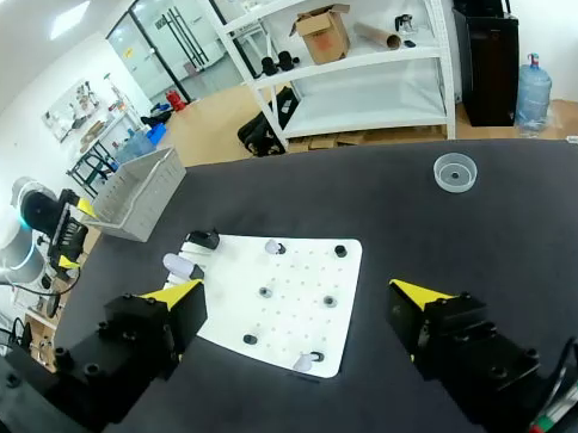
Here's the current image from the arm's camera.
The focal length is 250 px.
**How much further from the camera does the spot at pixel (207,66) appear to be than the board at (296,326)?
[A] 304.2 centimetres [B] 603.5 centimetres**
A

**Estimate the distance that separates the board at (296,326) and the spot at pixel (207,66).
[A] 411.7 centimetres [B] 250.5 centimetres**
A

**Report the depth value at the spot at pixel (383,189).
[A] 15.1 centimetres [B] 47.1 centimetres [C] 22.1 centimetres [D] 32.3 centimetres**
D

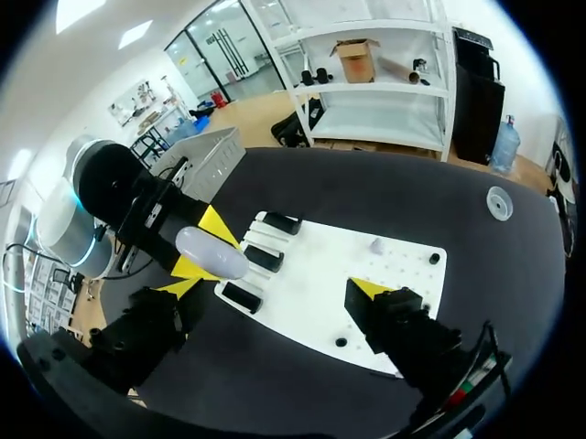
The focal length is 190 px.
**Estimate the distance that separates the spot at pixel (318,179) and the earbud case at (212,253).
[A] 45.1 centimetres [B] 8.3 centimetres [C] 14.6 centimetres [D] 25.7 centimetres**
D

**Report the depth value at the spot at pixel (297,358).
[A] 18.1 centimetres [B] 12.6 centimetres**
A

